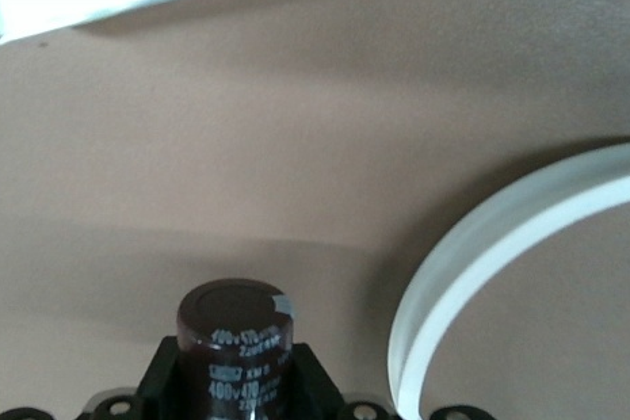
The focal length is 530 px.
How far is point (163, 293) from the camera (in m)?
0.19
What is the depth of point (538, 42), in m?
0.15
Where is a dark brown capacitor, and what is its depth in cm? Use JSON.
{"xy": [236, 365], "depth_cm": 12.3}
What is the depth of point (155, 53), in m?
0.15
